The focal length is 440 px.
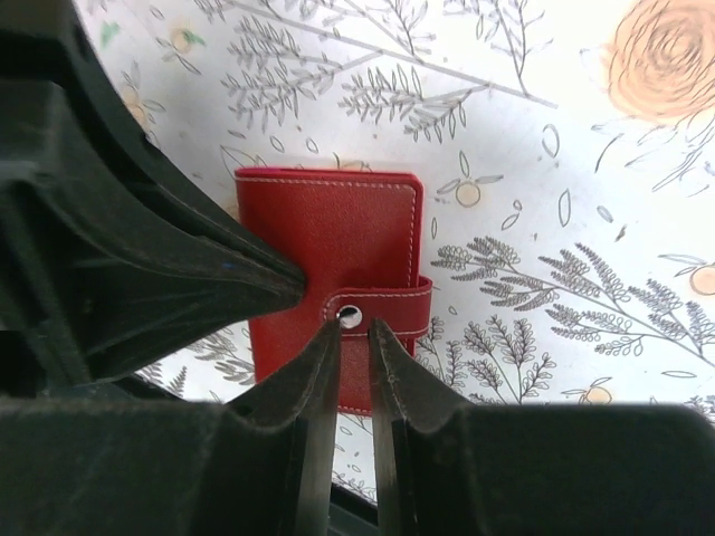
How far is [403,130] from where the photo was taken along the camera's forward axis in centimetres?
16.5

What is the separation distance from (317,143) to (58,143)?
0.368 feet

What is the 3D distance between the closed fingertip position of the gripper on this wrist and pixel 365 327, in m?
0.016

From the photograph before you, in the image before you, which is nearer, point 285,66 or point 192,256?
point 192,256

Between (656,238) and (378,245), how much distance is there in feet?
0.323

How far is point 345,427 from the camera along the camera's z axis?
22.0 centimetres

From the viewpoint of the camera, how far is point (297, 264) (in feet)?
0.578

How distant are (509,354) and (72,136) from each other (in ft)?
0.546

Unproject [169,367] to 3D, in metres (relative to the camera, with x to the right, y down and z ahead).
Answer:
(-0.105, 0.053, 0.242)

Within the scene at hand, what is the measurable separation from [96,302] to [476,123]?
138mm

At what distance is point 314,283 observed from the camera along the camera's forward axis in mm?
177

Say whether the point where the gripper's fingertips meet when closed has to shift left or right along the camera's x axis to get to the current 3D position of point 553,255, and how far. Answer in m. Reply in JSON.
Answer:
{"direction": "right", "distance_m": 0.075}

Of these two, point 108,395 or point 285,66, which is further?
point 108,395

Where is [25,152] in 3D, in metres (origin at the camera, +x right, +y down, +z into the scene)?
(-0.053, -0.019, 0.068)

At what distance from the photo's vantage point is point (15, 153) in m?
0.068

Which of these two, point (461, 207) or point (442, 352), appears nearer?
point (461, 207)

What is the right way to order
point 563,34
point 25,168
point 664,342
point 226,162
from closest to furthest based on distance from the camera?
point 25,168, point 563,34, point 664,342, point 226,162

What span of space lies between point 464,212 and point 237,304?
9.1 cm

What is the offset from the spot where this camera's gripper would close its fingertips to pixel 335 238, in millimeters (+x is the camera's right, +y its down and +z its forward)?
(-7, -33, 19)

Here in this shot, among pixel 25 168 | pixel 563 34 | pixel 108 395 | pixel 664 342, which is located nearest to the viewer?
pixel 25 168

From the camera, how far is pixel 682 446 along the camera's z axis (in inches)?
1.25

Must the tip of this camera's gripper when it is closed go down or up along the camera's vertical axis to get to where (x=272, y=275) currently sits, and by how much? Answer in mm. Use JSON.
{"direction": "up", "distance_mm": 19}

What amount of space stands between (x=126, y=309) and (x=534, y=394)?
160mm

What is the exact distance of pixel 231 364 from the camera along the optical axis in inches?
8.98

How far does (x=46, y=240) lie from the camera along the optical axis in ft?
0.288

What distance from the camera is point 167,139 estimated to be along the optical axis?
0.195 metres

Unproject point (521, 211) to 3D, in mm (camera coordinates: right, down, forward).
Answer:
(61, -23, 163)
